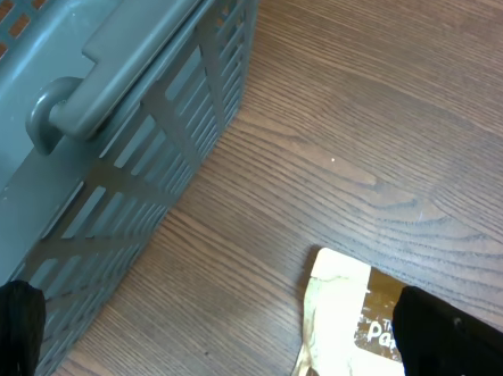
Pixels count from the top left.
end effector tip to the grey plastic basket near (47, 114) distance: 6.2 cm.
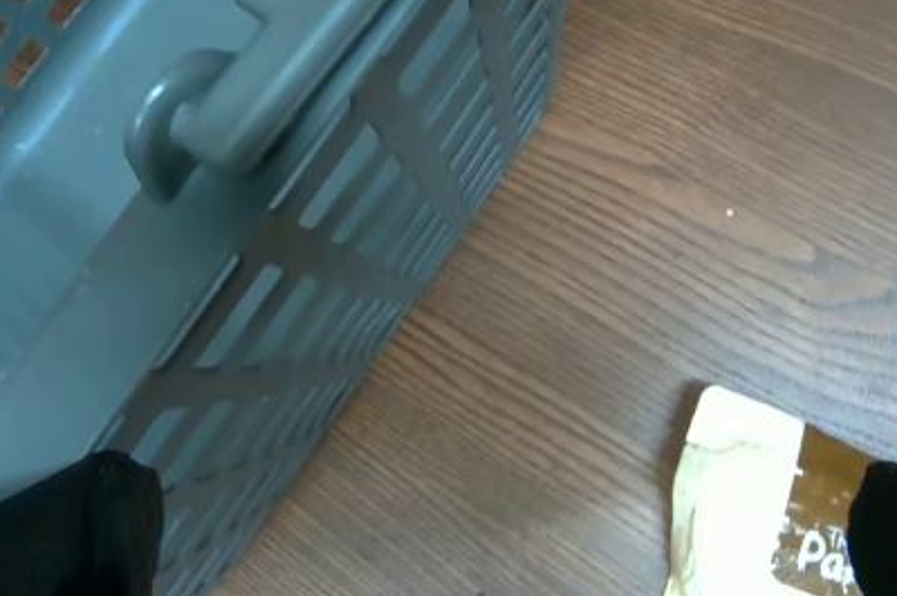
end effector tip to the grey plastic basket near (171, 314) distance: 4.7 cm.
